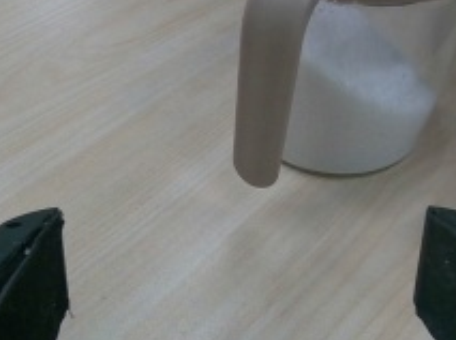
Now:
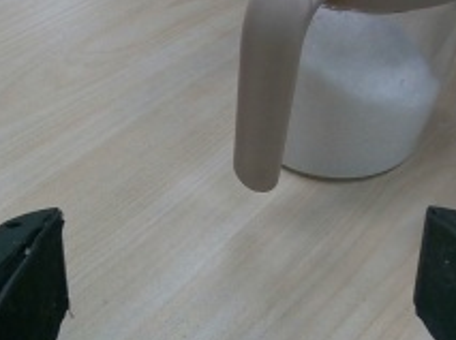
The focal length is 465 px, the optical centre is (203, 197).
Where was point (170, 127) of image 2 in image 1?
[169, 122]
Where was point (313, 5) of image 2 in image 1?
out of view
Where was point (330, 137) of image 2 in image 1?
[331, 133]
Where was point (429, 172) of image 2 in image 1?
[430, 168]
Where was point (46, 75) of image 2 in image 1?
[44, 70]
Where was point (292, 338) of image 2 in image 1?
[291, 335]
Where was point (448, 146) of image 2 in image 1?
[449, 142]
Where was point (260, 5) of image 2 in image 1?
out of view
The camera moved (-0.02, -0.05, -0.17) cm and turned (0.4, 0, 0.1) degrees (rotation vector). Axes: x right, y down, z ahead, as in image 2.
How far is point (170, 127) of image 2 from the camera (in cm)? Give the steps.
Same point in image 1: (169, 122)
Lens distortion: small
Without the rotation = (169, 122) rotated by (-0.4, 0, -0.1) degrees = (169, 125)
Disparity in y = 125 − 127 = -2 px, too small to triangulate
Depth ≈ 22.4 cm
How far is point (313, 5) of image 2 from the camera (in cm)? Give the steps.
Same point in image 1: out of view, so can't triangulate
Depth ≈ 12.2 cm
